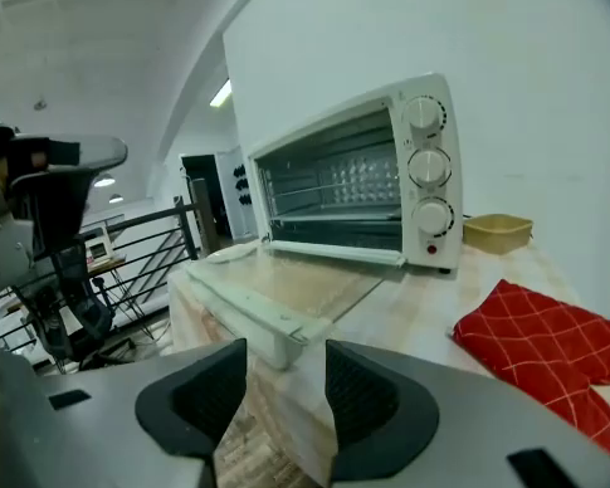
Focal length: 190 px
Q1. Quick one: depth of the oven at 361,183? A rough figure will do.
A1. 530 mm

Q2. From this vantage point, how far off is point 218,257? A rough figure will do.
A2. 503 mm

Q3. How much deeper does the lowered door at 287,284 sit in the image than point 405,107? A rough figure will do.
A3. 121 mm

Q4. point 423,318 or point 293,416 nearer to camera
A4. point 293,416

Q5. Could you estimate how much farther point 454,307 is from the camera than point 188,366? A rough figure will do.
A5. 124 mm

